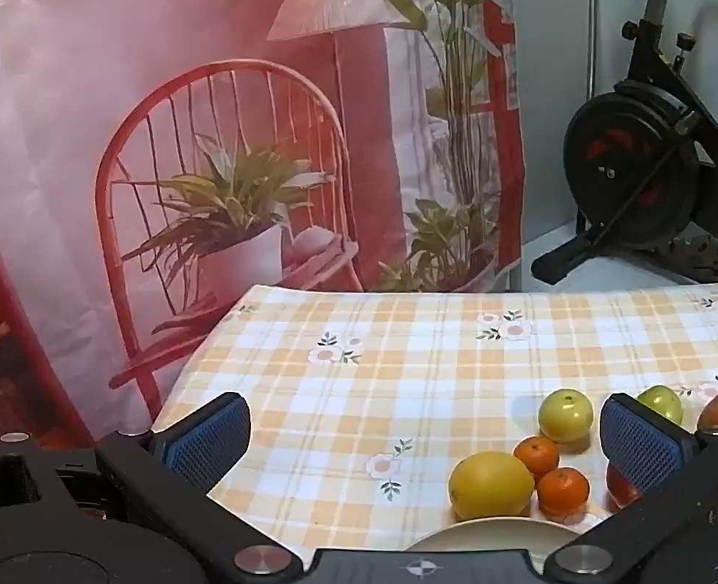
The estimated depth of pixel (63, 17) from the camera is 49 cm.
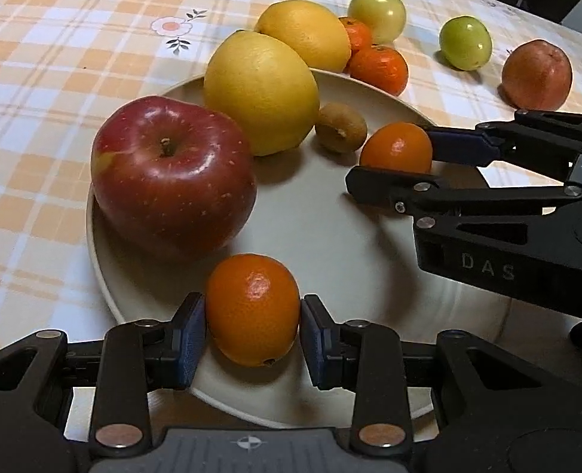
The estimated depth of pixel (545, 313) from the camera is 22 cm.
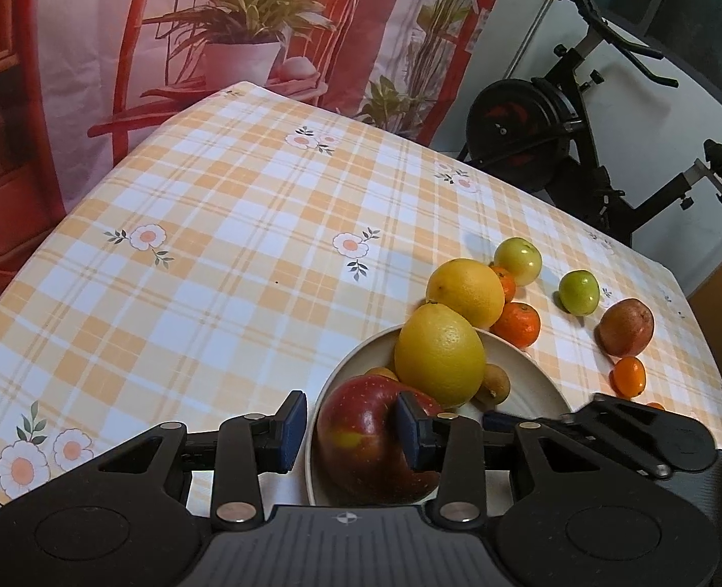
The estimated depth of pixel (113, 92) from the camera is 39 cm.
